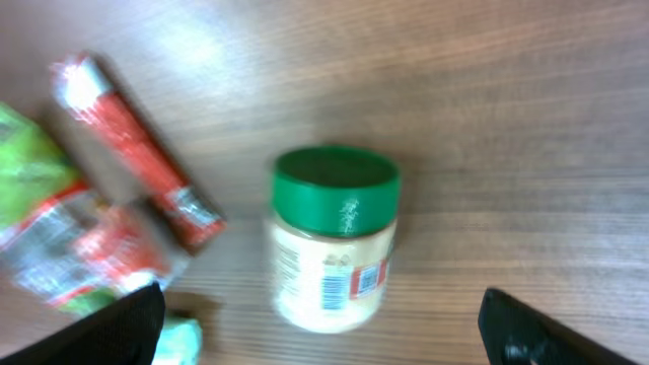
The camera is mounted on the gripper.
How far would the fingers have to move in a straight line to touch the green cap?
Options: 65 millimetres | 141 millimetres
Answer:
65 millimetres
